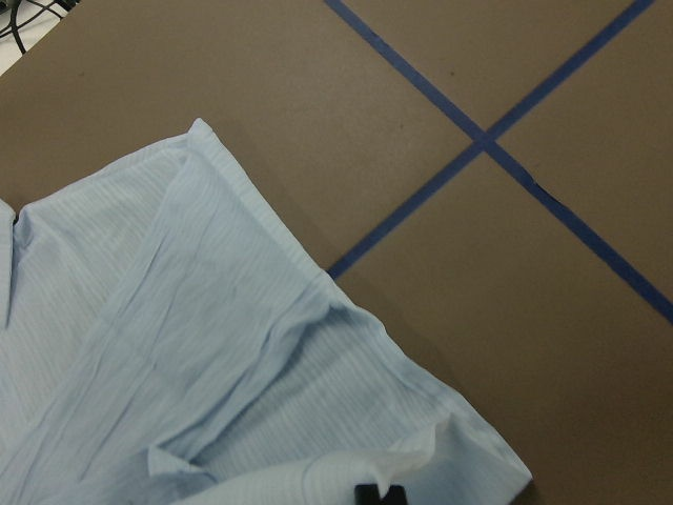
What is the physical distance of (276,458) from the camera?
0.33 metres

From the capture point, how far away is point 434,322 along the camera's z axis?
0.32 metres

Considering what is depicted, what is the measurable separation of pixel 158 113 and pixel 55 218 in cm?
13.1

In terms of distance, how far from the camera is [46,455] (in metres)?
0.37

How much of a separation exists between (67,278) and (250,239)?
174 mm

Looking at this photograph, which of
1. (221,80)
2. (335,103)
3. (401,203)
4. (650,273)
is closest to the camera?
(650,273)

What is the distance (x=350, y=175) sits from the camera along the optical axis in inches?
14.52

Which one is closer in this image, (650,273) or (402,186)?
(650,273)

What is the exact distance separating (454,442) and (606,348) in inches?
4.26

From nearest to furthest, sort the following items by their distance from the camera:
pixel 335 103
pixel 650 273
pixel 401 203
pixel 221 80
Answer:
pixel 650 273 → pixel 401 203 → pixel 335 103 → pixel 221 80

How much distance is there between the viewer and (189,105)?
427 millimetres

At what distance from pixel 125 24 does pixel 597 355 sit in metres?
0.50

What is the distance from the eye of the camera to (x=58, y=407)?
1.248ft

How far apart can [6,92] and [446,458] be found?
0.54 metres

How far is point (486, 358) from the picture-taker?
311mm

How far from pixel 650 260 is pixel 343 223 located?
200 millimetres

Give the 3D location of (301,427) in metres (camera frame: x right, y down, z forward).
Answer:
(-0.025, 0.119, 0.327)

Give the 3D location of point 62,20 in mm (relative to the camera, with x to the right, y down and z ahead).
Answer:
(-285, -238, 500)

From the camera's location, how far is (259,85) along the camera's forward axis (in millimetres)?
413

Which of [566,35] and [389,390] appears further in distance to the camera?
[566,35]

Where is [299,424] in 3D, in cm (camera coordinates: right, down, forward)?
(-2.6, 11.7, 32.8)

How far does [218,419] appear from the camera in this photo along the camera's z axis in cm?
34.0

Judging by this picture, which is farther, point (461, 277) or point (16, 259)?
point (16, 259)
